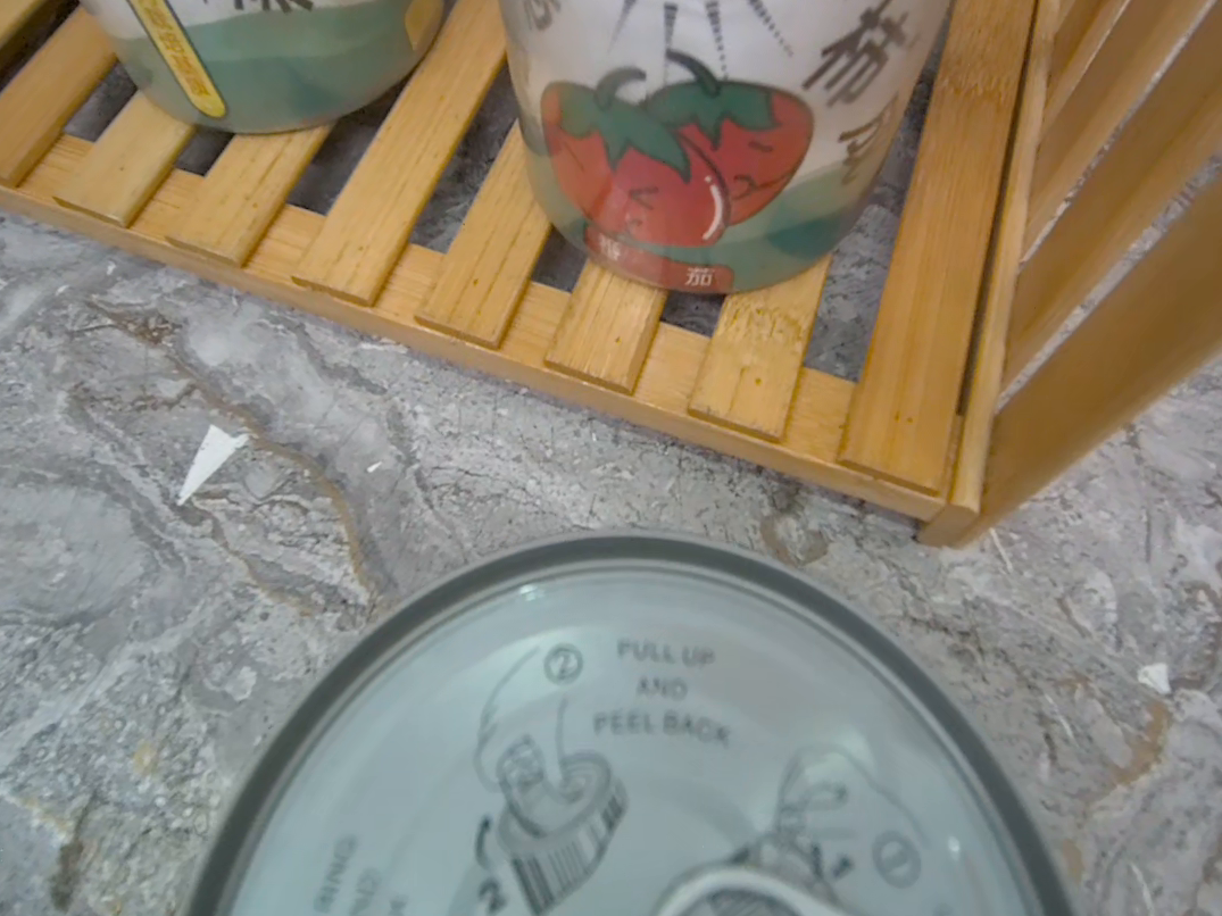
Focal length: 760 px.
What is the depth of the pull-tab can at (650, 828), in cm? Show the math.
Actual size ≈ 7.4 cm
Edges: (221, 828), (1033, 828)
Size in the image = 1033 − 221 = 812 px
Depth = focal length × actual size ÷ size in the image = 760 × 7.4 ÷ 812 = 6.9 cm
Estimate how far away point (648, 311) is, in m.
0.164
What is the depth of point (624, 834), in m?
0.071
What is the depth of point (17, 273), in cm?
19.7
